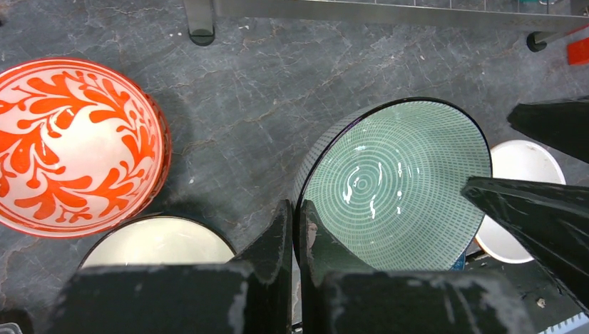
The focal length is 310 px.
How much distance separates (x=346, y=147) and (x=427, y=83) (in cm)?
21.7

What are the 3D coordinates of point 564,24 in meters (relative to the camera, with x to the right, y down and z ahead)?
(0.263, -0.139, 0.293)

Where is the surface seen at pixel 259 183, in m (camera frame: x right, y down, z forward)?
(-0.033, 0.016, 0.291)

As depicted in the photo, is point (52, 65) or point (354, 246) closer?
point (354, 246)

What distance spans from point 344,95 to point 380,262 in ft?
0.595

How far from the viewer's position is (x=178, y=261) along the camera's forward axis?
21.8cm

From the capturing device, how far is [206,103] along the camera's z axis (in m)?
0.282

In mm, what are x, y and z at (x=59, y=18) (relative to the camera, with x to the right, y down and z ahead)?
(-195, -123, 259)

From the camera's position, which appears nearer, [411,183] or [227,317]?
[227,317]

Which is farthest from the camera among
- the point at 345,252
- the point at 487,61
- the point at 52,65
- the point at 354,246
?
the point at 487,61

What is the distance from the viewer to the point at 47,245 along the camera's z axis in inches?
10.07

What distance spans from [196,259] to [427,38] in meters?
0.316

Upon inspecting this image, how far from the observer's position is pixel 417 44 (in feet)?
1.074

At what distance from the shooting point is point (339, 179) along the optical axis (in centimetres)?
17.3

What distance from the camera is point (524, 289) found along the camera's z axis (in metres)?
0.349

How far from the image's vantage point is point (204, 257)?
221 millimetres

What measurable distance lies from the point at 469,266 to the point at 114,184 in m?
0.361

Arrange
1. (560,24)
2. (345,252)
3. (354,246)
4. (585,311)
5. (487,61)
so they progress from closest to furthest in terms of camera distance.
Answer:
(345,252) → (585,311) → (354,246) → (560,24) → (487,61)

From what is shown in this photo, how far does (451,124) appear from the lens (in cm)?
14.7

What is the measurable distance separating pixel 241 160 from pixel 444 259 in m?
0.187

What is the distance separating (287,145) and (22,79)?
0.196 metres

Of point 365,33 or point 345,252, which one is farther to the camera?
point 365,33

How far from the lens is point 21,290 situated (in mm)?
252
